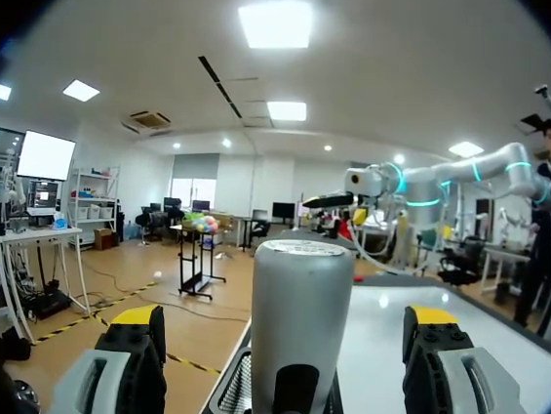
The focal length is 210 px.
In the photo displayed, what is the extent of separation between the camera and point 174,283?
2.262m

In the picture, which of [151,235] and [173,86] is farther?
[151,235]

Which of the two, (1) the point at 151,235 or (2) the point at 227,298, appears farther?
(1) the point at 151,235

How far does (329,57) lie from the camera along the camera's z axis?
5.714 ft

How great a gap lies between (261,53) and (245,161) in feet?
11.040

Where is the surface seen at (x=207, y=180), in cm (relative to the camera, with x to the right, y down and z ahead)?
(-175.8, -70.3, 509.9)

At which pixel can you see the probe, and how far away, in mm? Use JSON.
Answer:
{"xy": [299, 340], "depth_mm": 73}

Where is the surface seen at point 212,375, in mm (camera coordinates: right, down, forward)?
(-415, 1029, 919)

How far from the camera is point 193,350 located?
3.713 ft

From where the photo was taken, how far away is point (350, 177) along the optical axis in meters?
0.500

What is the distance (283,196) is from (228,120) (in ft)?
7.194

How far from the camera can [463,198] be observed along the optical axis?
361.1cm

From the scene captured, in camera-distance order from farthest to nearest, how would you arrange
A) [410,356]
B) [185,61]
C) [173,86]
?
[173,86], [185,61], [410,356]

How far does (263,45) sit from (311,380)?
226.1 cm

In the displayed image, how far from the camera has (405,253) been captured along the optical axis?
198.6 cm

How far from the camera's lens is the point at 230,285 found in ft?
8.345

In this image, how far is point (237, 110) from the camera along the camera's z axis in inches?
127.53

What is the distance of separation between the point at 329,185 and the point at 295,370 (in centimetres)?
496.2
